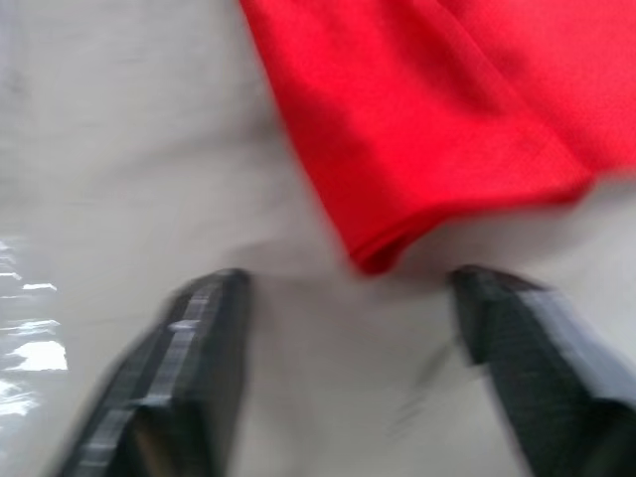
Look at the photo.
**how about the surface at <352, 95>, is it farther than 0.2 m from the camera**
no

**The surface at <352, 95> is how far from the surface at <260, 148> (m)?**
approx. 0.030 m

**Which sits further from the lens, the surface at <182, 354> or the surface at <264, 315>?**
the surface at <264, 315>

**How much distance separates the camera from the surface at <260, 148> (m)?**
approx. 0.113 m

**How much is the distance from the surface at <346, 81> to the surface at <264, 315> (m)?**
approx. 0.066 m

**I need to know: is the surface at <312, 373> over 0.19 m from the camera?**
no

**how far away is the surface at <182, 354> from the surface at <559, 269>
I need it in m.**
approx. 0.094 m

